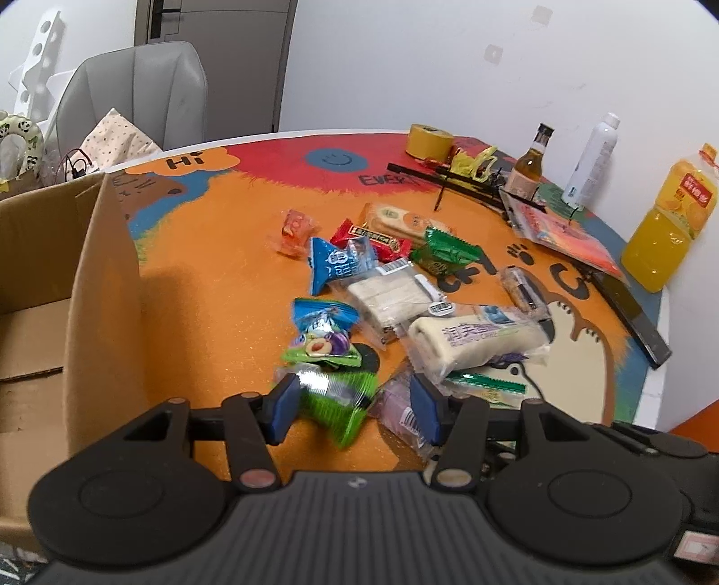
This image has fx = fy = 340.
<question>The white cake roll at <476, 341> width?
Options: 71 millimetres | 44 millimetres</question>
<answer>44 millimetres</answer>
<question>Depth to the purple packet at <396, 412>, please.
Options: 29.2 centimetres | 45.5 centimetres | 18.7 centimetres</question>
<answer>18.7 centimetres</answer>
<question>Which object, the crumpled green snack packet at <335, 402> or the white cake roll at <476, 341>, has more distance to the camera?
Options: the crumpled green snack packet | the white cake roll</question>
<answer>the white cake roll</answer>
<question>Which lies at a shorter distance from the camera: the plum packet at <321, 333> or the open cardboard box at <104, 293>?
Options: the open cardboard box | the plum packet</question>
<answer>the open cardboard box</answer>
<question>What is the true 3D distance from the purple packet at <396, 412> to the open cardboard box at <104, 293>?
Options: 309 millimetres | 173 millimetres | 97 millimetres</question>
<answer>173 millimetres</answer>
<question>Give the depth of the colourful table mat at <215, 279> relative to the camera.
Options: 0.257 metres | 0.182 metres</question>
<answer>0.257 metres</answer>
